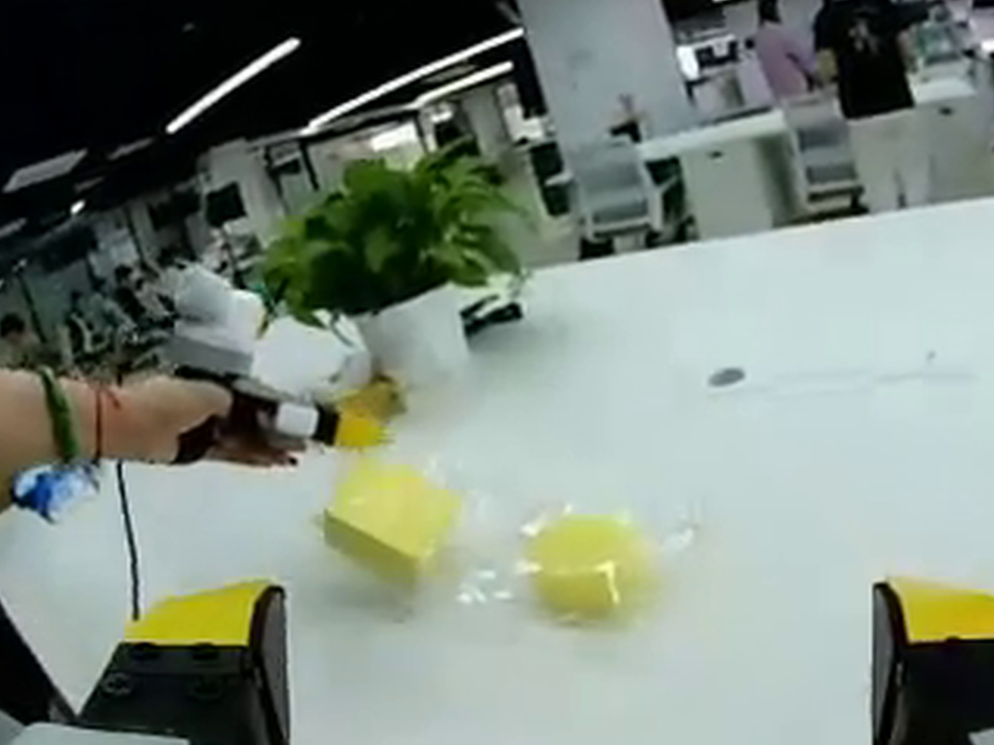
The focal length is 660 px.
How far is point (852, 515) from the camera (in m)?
0.396
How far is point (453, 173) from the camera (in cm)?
90.0
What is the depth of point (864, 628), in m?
0.303
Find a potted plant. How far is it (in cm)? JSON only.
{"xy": [381, 254], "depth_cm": 76.9}
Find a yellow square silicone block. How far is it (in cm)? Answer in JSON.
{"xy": [391, 515], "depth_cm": 46.4}
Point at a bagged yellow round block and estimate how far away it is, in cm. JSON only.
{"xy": [590, 562], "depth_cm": 38.4}
